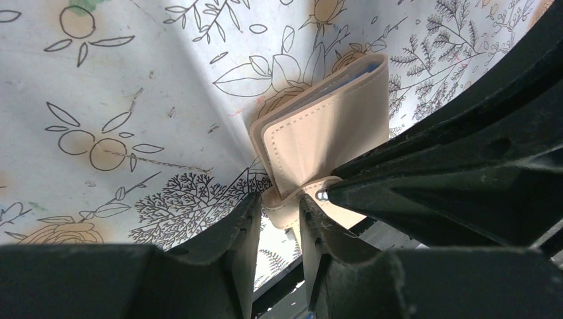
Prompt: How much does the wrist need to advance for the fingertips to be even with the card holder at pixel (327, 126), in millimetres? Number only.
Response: 18

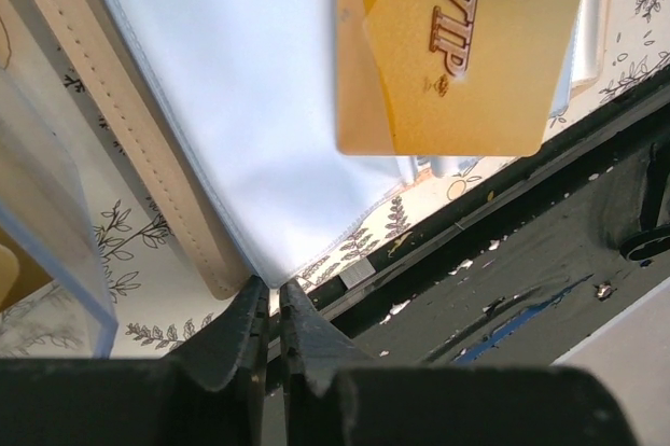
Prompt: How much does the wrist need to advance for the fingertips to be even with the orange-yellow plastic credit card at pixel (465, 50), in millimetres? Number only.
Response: 26

